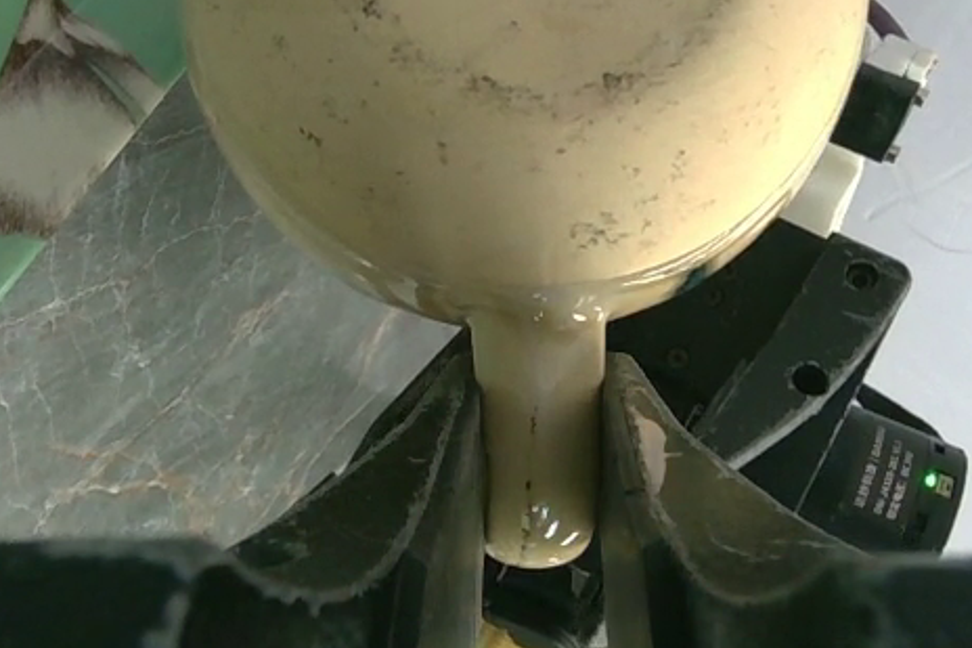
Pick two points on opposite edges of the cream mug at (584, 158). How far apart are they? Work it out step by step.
Real size ≈ 7.6 cm
Edges: (229, 158), (815, 158)
Size in pixels = 815 - 229 = 586 px
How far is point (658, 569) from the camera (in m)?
0.066
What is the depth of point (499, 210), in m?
0.108
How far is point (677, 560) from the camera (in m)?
0.065
